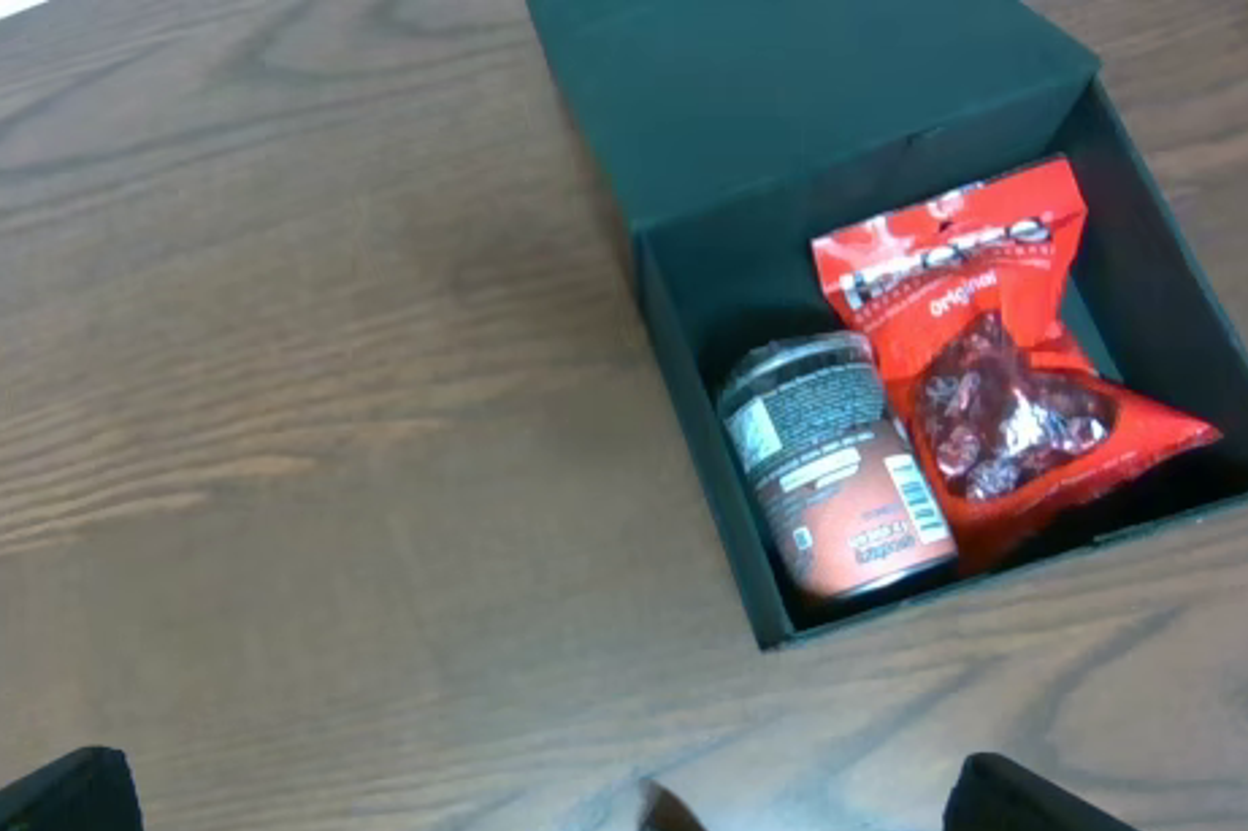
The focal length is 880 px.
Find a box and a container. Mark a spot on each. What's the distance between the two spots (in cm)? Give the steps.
Box: pixel (781, 117), depth ≈ 38.3 cm
Container: pixel (816, 434), depth ≈ 35.3 cm
Difference across the image ≈ 14.0 cm
Depth difference = 38.3 - 35.3 = 3.0 cm
Total distance = √(difference across the image² + depth difference²) = √(14.0² + 3.0²) = 14.3 cm
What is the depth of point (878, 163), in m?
0.371
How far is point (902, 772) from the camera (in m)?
0.382
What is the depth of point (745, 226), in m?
0.389
